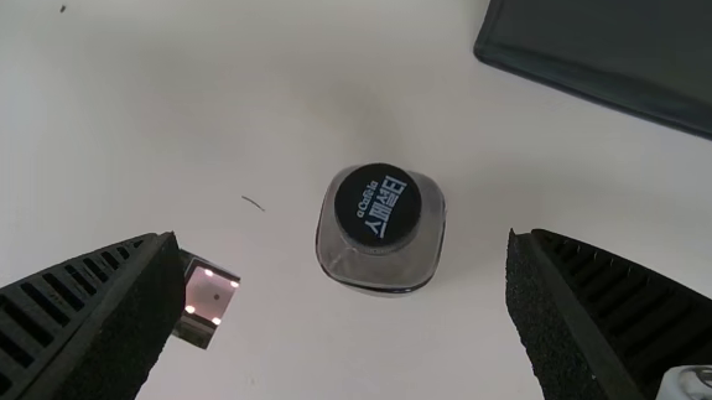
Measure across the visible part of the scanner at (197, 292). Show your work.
Physical span ≈ 5.9 cm
Edge pixels: (177, 335), (212, 264)
Span in the image = √((212 - 177)² + (335 - 264)²) = 79 px
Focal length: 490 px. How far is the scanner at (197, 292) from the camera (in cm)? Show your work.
Distance from the camera = focal length × physical span / span in the image = 490 × 5.9 / 79 = 36.6 cm
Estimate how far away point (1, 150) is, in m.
0.402
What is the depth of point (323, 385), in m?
0.351
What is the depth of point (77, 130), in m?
0.404
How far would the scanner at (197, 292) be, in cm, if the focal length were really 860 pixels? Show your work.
Distance from the camera = focal length × physical span / span in the image = 860 × 5.9 / 79 = 64.2 cm
